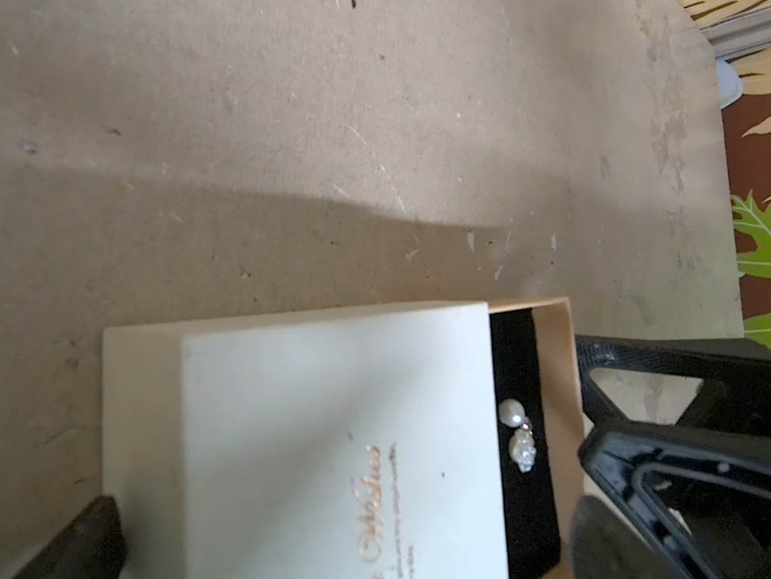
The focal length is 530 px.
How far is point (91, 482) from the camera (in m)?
0.105
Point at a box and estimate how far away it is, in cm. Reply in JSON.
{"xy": [305, 470], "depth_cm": 9.2}
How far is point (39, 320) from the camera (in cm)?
10.2
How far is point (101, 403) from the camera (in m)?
0.107
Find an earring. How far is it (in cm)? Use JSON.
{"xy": [519, 453], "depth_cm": 17.3}
